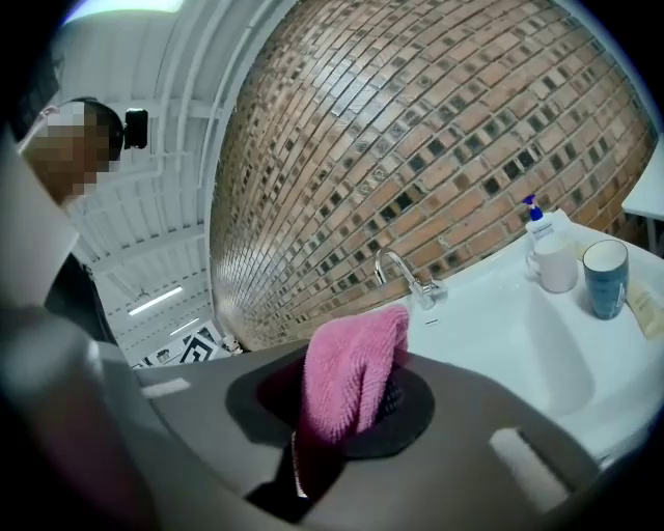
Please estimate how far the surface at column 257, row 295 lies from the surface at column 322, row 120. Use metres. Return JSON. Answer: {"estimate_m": 1.430}
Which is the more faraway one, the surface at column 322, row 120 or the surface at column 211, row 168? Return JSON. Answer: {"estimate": "surface at column 211, row 168"}
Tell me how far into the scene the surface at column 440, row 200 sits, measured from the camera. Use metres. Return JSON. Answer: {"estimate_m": 0.393}
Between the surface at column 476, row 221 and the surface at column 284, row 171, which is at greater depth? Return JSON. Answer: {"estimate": "surface at column 284, row 171"}
